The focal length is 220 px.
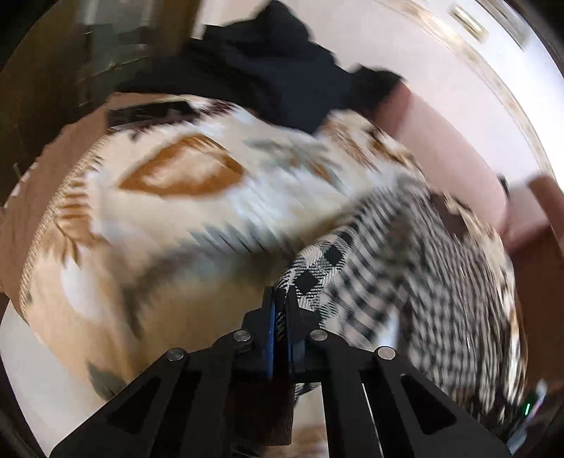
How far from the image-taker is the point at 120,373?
0.114 meters

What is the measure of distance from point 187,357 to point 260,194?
220 mm

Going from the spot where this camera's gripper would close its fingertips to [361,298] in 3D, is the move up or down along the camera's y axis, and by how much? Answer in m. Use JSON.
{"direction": "down", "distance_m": 0.027}

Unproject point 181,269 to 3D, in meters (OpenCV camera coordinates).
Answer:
(-0.089, 0.029, 0.181)

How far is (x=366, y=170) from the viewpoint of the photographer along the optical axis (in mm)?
405

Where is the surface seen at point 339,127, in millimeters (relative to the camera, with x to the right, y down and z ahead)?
(136, -254, 448)

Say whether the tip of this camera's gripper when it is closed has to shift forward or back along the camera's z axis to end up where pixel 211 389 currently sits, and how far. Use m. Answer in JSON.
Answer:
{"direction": "back", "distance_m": 0.081}

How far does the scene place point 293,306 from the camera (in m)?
0.101

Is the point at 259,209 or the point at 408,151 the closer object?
the point at 259,209

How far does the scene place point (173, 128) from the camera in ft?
0.900

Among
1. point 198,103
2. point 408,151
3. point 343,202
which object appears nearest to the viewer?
point 343,202

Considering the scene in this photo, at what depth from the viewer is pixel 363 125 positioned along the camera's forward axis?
1.568 ft

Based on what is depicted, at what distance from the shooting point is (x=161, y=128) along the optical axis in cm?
26.5

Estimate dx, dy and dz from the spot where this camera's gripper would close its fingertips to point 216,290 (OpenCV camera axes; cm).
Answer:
(-5.7, 1.3, 5.4)

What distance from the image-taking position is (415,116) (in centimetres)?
50.3

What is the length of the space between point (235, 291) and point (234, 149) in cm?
20.6

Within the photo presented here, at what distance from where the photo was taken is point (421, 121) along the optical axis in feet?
1.655

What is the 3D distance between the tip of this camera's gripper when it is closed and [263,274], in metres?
0.078

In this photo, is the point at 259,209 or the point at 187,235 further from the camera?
the point at 259,209

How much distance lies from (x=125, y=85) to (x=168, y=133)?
230 millimetres

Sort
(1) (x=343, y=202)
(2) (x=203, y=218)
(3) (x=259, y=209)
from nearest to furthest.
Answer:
(2) (x=203, y=218) < (3) (x=259, y=209) < (1) (x=343, y=202)

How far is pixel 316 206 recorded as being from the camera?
0.848 ft

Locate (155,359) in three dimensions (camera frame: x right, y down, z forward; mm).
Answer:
(-101, 99, 134)

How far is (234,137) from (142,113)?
174mm

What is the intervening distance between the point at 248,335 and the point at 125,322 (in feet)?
0.448

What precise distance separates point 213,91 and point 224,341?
0.457 m
